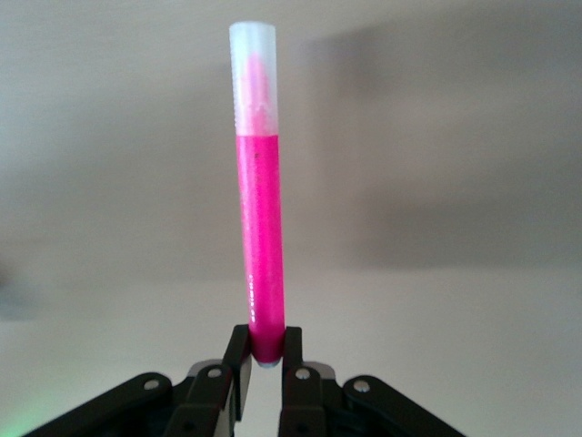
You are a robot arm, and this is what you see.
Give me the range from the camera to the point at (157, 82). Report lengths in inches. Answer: Around 7.6 in.
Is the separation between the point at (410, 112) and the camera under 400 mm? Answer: Yep
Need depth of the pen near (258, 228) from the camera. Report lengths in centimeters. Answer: It's about 12.6 cm away.
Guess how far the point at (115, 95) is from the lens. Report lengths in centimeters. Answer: 20.2 cm from the camera.
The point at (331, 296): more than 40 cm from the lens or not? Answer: Nope
